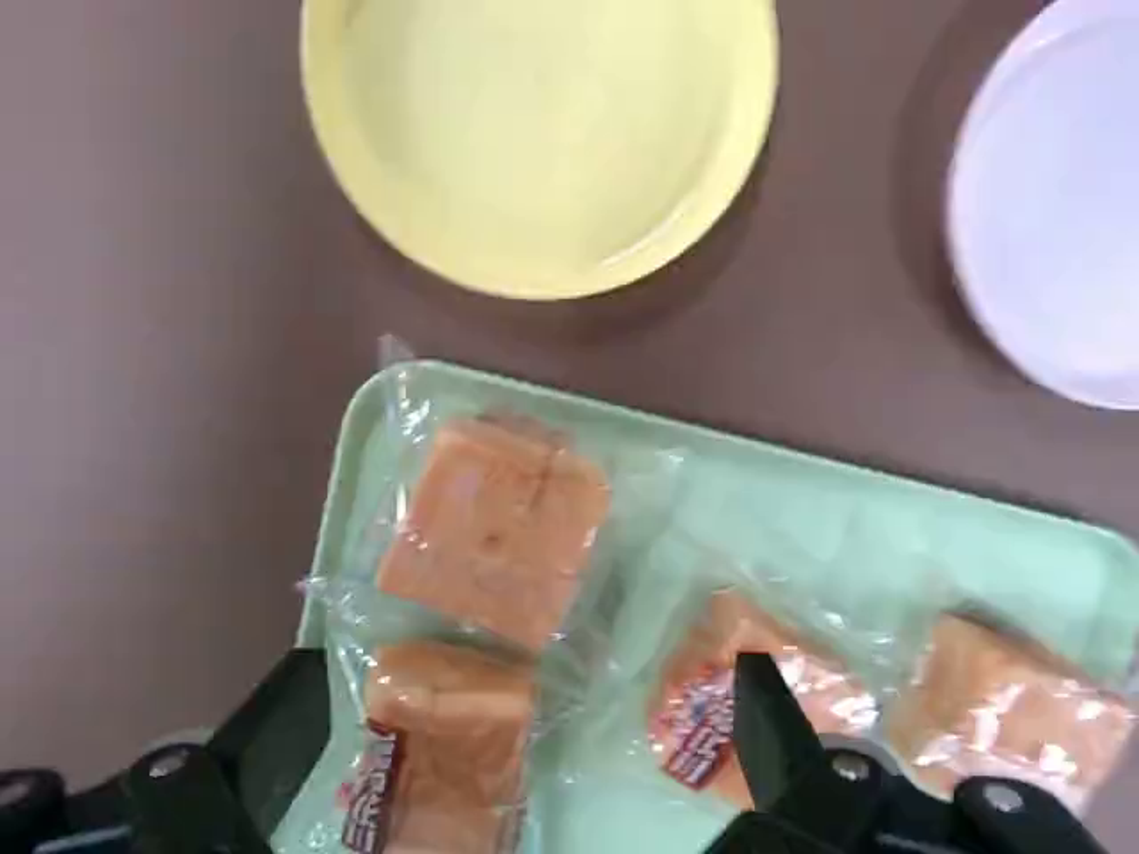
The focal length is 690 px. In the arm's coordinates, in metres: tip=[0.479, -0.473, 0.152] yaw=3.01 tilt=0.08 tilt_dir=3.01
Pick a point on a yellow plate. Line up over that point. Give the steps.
Yellow plate: at (540, 150)
Going straight down, the gripper lands at: (532, 522)
Offset right in the image ≈ 0.005 m
Offset up in the image ≈ 0.152 m
Image right, in the arm's axes = (cos(yaw), sin(yaw)) = (cos(3.01), sin(3.01)) = (-0.991, 0.131)
Image up, in the arm's axes = (-sin(yaw), cos(yaw)) = (-0.131, -0.991)
Move = offset right · image right + offset up · image up = 0.005 · (-0.991, 0.131) + 0.152 · (-0.131, -0.991) = (-0.025, -0.150) m
Target = tip + move = (0.479, -0.473) + (-0.025, -0.150) = (0.454, -0.623) m
Distance to move = √((-0.025)² + (-0.150)²) = 0.152 m
Lined up before the move (within 0.02 m)? 0.152 ≥ 0.02, so no
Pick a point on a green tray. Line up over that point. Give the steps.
Green tray: at (1061, 573)
Going straight down, the gripper lands at: (532, 522)
Offset right in the image ≈ 0.253 m
Offset up in the image ≈ -0.036 m
Image right, in the arm's axes = (cos(yaw), sin(yaw)) = (cos(3.01), sin(3.01)) = (-0.991, 0.131)
Image up, in the arm's axes = (-sin(yaw), cos(yaw)) = (-0.131, -0.991)
Move = offset right · image right + offset up · image up = 0.253 · (-0.991, 0.131) + (-0.036) · (-0.131, -0.991) = (-0.246, 0.069) m
Target = tip + move = (0.479, -0.473) + (-0.246, 0.069) = (0.233, -0.404) m
Distance to move = √((-0.246)² + 0.069²) = 0.255 m
Lined up before the move (within 0.02 m)? 0.255 ≥ 0.02, so no
